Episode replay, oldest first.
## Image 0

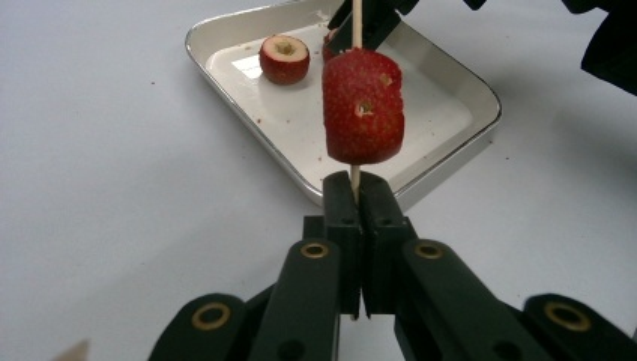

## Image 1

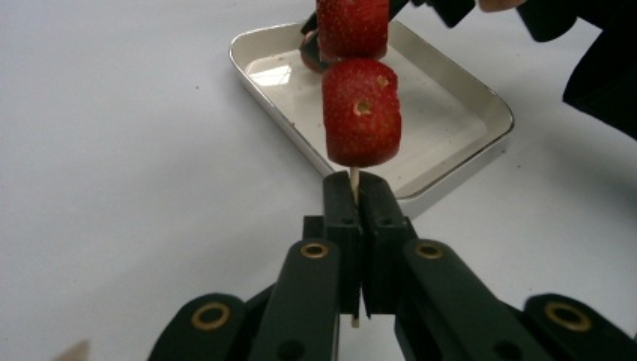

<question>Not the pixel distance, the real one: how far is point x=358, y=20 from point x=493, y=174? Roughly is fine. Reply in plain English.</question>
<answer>Roughly 0.16 m in a straight line.</answer>
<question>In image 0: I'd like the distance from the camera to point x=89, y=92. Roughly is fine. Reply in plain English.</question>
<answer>I'd say 0.17 m.</answer>
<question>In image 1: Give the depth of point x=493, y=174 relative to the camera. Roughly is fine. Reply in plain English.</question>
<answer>Its depth is about 0.20 m.</answer>
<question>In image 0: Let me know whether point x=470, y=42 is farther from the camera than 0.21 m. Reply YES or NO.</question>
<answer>YES</answer>
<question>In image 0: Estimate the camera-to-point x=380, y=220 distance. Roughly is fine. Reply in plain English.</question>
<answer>Roughly 0.08 m from the viewpoint.</answer>
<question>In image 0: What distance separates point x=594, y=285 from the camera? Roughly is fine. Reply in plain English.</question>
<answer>Approximately 0.16 m.</answer>
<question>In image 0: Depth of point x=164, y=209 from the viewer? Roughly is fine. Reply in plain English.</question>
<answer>Its depth is about 0.14 m.</answer>
